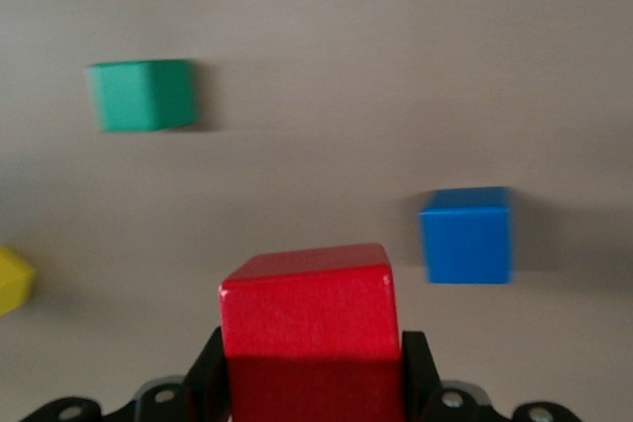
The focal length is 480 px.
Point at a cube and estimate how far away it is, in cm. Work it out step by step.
Position in the image: (147, 93)
Edges: (141, 62), (144, 130)
Apparent size = √((144 − 141)² + (130 − 62)²) = 68 px
Real size ≈ 4.8 cm
Distance from the camera = focal length × real size / apparent size = 480 × 4.8 / 68 = 33.9 cm
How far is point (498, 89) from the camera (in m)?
0.30
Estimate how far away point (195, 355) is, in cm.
44.1
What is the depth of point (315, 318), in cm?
13.7
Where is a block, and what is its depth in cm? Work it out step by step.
Position in the image: (307, 315)
Edges: (226, 357), (398, 339)
Apparent size = √((398 − 226)² + (357 − 339)²) = 173 px
Real size ≈ 4.9 cm
Distance from the camera = focal length × real size / apparent size = 480 × 4.9 / 173 = 13.6 cm
